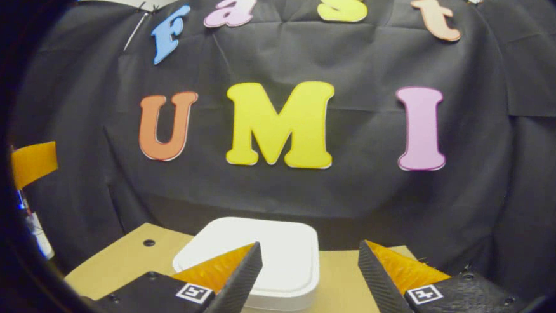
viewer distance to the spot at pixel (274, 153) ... 0.638 m.
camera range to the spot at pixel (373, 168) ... 0.561 m.
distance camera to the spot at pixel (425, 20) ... 0.431 m.
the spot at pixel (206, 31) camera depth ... 0.668 m.
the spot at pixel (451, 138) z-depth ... 0.468 m.
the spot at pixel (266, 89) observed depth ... 0.636 m.
